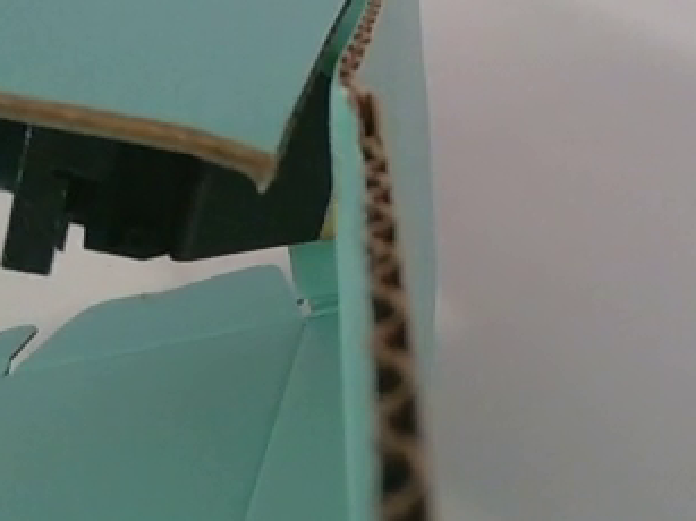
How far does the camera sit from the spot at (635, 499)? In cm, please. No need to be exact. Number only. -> 26
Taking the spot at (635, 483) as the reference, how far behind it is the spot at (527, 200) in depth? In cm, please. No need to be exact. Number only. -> 7
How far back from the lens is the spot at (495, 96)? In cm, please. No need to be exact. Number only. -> 37
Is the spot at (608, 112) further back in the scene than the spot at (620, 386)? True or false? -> True
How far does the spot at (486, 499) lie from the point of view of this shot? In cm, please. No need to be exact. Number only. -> 27
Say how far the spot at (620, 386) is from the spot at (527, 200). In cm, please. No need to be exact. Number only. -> 9
